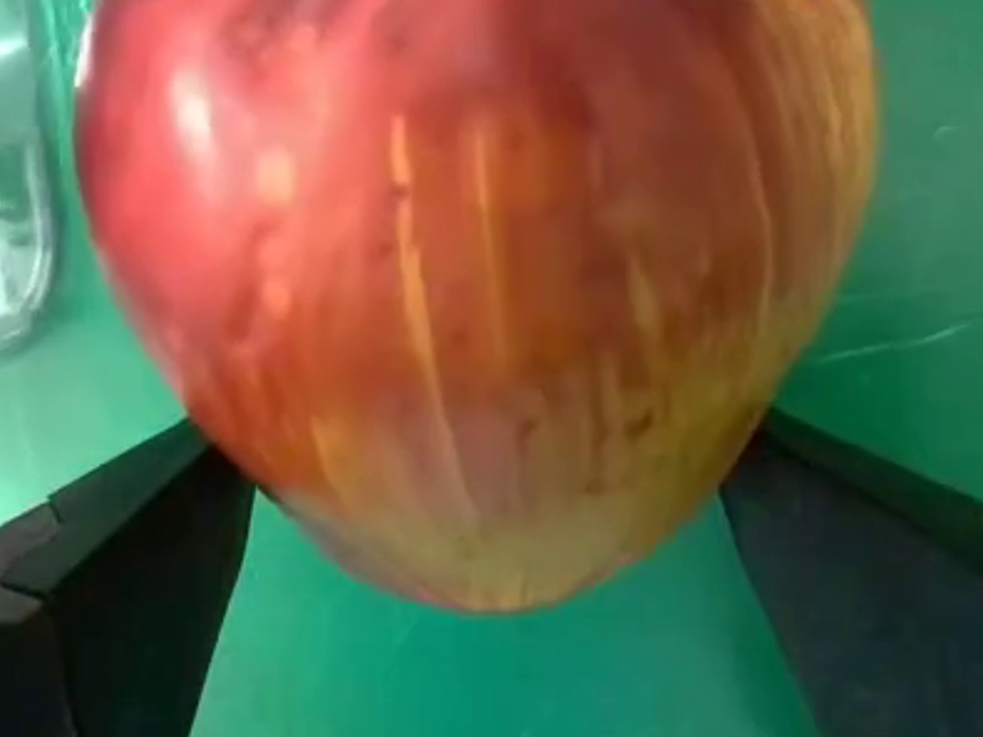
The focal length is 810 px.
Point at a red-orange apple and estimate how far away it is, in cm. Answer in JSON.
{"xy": [467, 222], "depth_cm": 5.9}
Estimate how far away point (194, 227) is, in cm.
6.5
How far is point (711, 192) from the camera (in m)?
0.063
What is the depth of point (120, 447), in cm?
15.2
